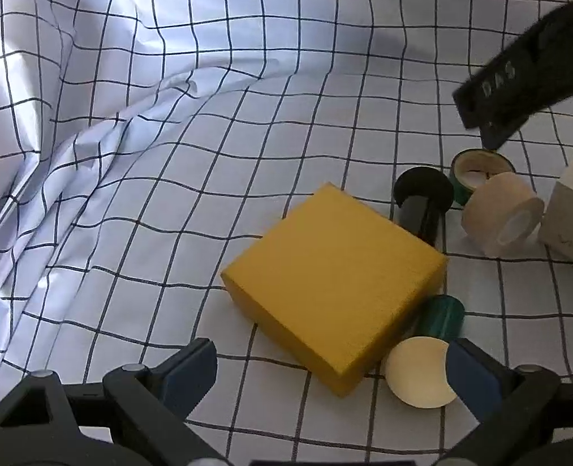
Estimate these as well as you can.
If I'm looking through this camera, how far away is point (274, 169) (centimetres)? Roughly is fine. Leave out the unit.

31

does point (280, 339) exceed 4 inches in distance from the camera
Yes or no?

yes

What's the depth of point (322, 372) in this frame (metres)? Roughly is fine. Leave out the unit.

0.19

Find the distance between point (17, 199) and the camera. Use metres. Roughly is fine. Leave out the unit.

0.27

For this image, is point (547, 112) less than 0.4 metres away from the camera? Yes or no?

yes

